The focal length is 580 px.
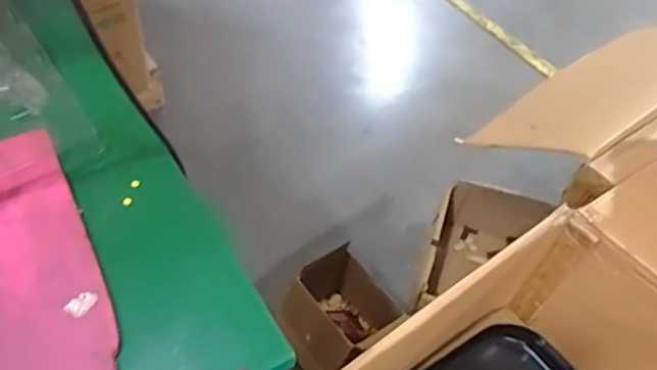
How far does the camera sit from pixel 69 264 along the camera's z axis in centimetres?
42.5

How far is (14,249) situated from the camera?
42.9 centimetres

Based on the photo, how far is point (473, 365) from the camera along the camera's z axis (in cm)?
92.3

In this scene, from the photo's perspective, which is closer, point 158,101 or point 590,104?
point 590,104

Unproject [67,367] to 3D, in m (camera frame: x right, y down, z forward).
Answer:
(-0.182, 0.127, 0.374)

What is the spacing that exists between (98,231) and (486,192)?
1.10 metres

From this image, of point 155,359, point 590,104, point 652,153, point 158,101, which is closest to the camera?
point 155,359

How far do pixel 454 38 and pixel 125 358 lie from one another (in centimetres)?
175.5

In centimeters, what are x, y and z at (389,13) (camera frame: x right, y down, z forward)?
(19.1, -57.3, 207.1)

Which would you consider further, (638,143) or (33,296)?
(638,143)

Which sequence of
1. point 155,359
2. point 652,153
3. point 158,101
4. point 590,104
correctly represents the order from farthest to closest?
point 158,101 → point 590,104 → point 652,153 → point 155,359

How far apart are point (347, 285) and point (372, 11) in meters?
1.14

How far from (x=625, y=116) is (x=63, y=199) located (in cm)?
86.5

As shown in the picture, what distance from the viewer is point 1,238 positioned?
1.427 ft

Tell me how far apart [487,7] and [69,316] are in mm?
2151

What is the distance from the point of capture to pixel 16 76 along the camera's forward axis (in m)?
0.40

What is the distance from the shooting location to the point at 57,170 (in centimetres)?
48.5

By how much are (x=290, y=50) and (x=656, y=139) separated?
140.4cm

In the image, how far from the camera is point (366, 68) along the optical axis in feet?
6.73

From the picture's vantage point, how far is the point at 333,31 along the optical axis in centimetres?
214.2

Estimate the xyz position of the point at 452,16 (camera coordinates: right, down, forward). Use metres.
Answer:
(0.392, -0.545, 2.041)

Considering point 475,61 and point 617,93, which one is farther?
point 475,61

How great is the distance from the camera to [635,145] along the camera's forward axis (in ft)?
3.15
